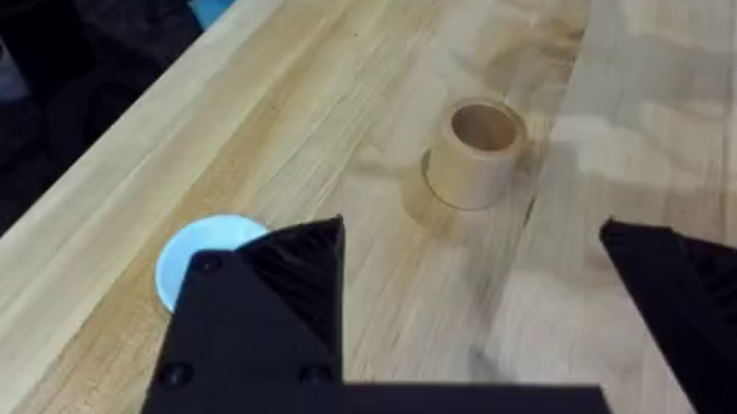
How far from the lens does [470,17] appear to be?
0.546 meters

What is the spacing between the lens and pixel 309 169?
423mm

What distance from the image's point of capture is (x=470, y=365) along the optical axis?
0.347 meters

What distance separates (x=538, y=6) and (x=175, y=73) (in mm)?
358

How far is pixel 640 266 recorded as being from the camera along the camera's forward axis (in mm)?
181

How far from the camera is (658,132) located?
476 millimetres

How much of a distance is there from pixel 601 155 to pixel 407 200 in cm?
16.7

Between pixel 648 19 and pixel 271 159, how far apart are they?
410 millimetres

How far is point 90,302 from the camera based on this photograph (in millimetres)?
348

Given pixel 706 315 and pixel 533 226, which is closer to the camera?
pixel 706 315

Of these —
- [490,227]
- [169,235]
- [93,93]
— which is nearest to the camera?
[169,235]

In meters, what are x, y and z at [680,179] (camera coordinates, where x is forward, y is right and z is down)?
(0.448, 0.243, -0.021)

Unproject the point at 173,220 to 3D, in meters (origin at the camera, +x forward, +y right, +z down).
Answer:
(0.387, -0.136, 0.009)

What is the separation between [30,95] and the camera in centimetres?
129.3

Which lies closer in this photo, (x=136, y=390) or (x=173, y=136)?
(x=136, y=390)

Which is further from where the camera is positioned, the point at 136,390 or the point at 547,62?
the point at 547,62

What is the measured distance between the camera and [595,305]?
1.239 ft

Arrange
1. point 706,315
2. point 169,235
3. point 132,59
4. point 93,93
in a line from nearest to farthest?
point 706,315 → point 169,235 → point 93,93 → point 132,59

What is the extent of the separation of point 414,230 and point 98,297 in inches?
8.37

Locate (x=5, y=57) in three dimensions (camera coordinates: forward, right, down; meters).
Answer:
(1.181, -0.786, -0.322)

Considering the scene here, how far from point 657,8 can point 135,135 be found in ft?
1.703

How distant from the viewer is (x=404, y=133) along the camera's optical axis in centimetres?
45.2

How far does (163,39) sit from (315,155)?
1.458 metres
